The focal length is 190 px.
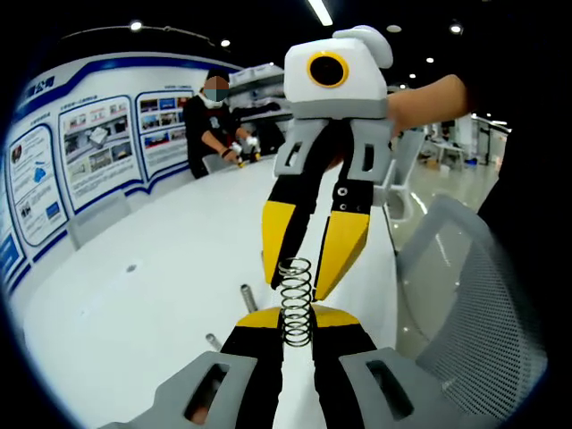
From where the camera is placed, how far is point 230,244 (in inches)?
17.72

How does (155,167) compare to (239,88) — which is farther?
(239,88)

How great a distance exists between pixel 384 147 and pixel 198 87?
3134mm

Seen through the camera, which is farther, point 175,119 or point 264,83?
point 264,83

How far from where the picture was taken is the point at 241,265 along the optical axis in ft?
1.228

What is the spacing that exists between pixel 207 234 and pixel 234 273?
0.205 meters

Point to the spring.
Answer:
[297,303]

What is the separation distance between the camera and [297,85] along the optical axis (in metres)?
0.113

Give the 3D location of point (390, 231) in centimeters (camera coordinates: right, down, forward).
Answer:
(24.7, 3.1, 42.8)

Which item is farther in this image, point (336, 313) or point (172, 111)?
point (172, 111)

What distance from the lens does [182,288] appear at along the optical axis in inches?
12.45

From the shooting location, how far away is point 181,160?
2179 millimetres

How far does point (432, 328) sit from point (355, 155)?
269 mm

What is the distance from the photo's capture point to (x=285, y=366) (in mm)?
185

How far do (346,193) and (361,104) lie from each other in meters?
0.070

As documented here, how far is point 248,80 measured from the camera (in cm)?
201.8

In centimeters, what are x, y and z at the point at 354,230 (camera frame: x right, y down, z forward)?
(3.1, 0.5, 9.1)

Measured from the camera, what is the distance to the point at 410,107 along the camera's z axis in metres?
0.171
